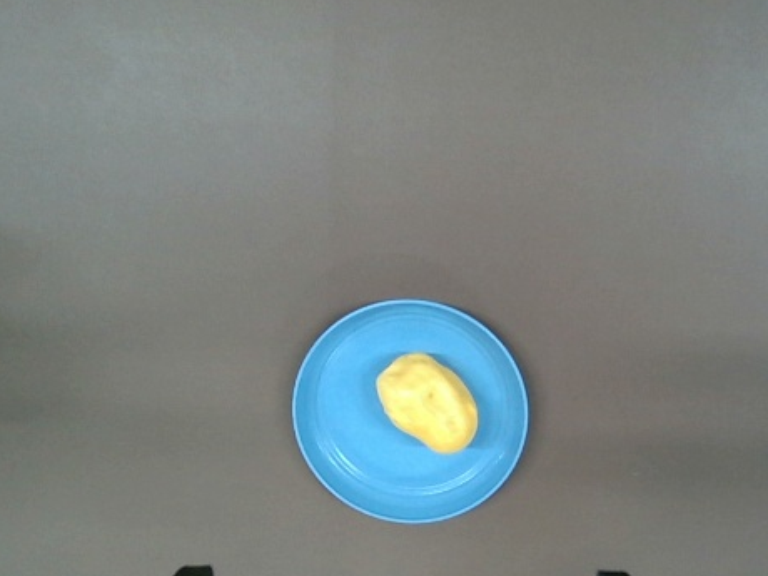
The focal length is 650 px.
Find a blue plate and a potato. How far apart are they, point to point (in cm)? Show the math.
Blue plate: pixel (369, 463), depth ≈ 57.2 cm
Potato: pixel (424, 398), depth ≈ 50.2 cm
Offset across the image ≈ 8.1 cm
Depth offset = 57.2 - 50.2 = 7.0 cm
Total distance = √(offset across the image² + depth offset²) = √(8.1² + 7.0²) = 10.7 cm
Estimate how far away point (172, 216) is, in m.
0.535
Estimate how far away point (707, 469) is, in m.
0.569
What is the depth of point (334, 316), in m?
0.549
